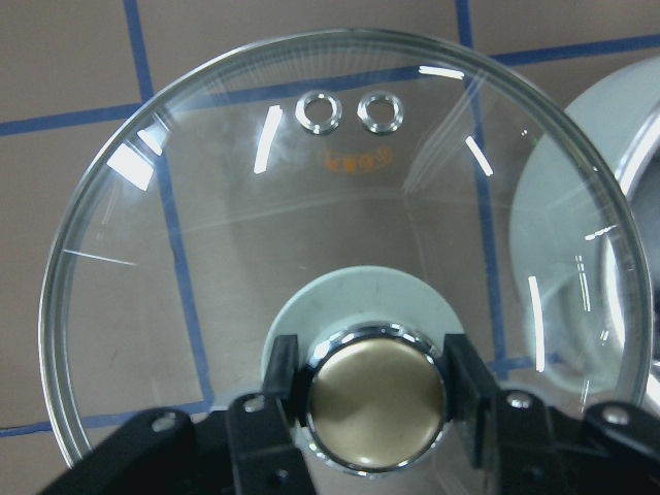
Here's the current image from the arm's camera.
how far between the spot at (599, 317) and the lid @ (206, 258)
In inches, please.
roughly 11.0 inches
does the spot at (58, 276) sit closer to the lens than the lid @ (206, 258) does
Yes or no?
yes
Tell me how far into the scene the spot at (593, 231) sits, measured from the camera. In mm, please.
Close to 207 millimeters.
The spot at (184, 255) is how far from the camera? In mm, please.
382 millimeters.
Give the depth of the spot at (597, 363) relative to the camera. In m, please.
Somewhere near 0.221 meters.
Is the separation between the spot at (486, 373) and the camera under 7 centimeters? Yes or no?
no
